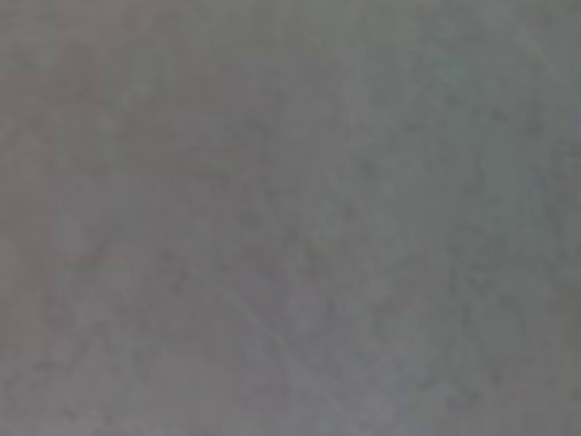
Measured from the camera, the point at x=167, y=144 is 18in away.
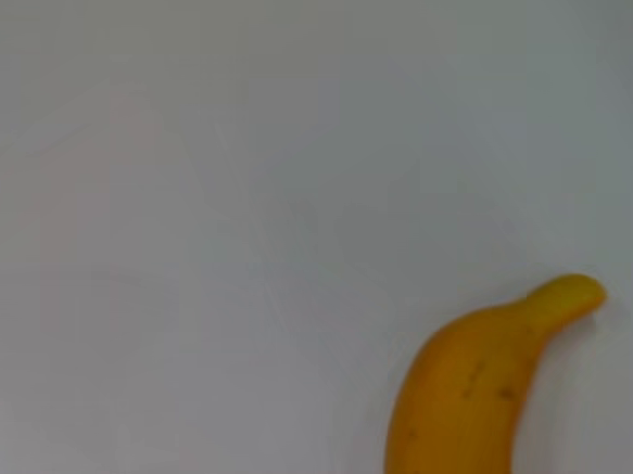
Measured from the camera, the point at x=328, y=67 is 13in away.
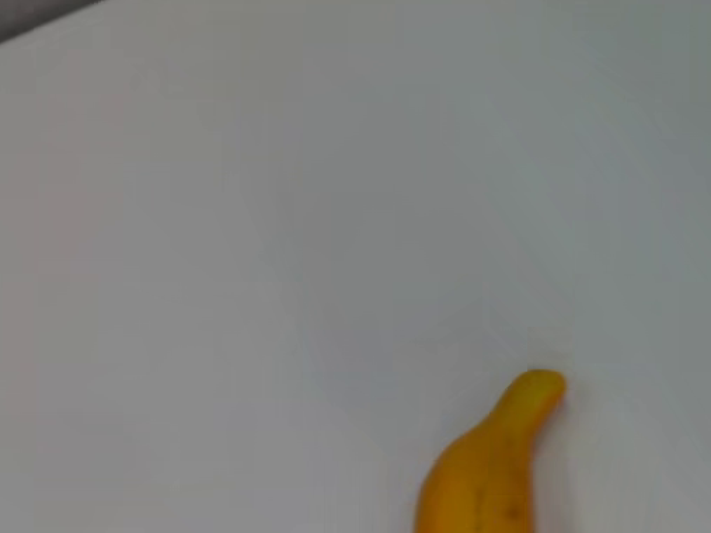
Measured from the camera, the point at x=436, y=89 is 15in away.
